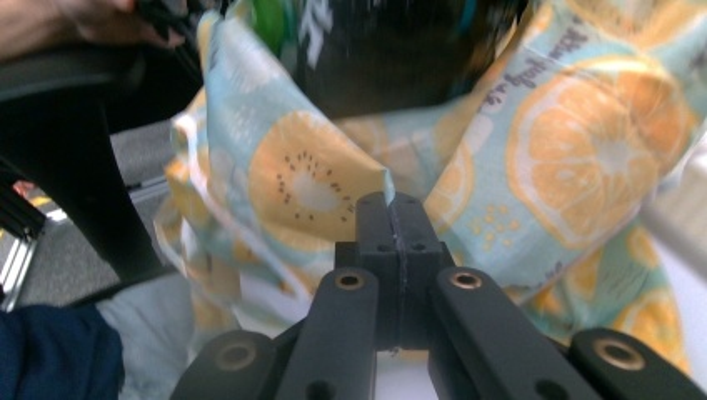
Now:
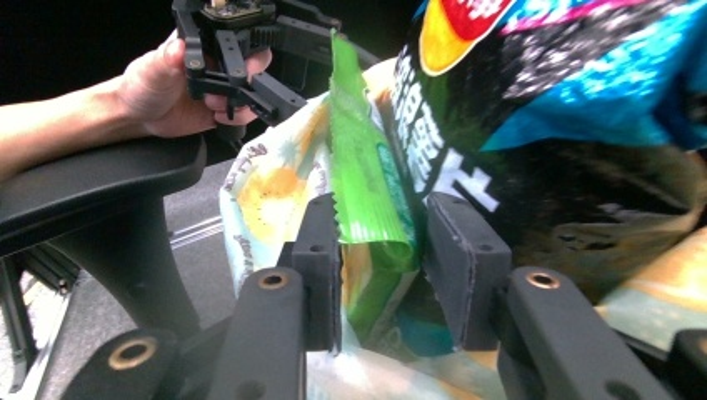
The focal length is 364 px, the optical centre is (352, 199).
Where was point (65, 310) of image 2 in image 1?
[31, 257]
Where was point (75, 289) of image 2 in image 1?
[41, 237]
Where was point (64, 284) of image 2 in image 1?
[29, 232]
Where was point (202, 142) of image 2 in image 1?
[140, 60]
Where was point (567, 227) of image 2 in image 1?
moved
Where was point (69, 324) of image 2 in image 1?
[35, 270]
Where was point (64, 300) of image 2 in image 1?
[29, 248]
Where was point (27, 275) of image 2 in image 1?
out of view
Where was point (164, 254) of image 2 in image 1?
[109, 169]
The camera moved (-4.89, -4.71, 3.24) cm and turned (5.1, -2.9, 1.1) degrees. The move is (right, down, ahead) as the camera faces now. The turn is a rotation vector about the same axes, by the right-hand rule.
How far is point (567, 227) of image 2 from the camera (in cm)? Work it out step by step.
In image 1: it moved, so can't triangulate
Estimated depth ≈ 9.3 cm
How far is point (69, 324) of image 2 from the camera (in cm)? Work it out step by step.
In image 1: (35, 270)
Lens distortion: small
Corrected for the turn = (35, 270) rotated by (-5.1, 2.9, -1.1) degrees = (61, 306)
Shift in y = 306 - 324 = -18 px
Pixels from centre = 306 - 199 = 107 px
Depth = (focal length · move down - pixels from centre · move ahead) / shift = (364 · (-4.71) - 107 · 3.24) / (-18) = (-1714.44 - 346.68) / (-18) = -2061.12 / (-18) = 114.5 cm
